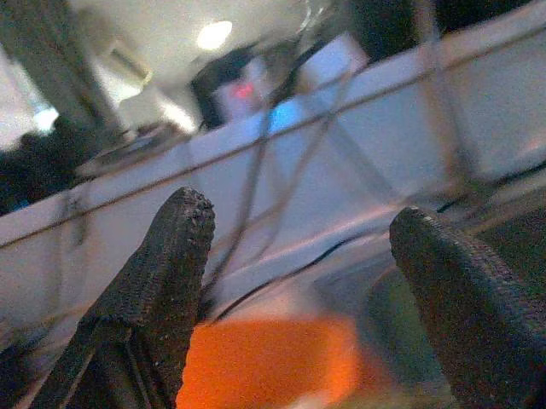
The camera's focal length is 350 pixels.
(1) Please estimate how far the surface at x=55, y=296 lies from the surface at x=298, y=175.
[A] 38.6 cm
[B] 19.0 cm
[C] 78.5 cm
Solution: A
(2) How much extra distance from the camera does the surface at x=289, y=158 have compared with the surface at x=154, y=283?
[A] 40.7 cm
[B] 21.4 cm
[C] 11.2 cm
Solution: A
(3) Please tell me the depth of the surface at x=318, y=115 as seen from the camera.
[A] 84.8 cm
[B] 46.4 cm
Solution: B
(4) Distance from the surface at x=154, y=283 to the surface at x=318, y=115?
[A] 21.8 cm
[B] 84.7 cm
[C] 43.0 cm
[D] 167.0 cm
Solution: C
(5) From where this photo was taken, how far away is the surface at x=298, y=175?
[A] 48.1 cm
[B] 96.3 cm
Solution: A
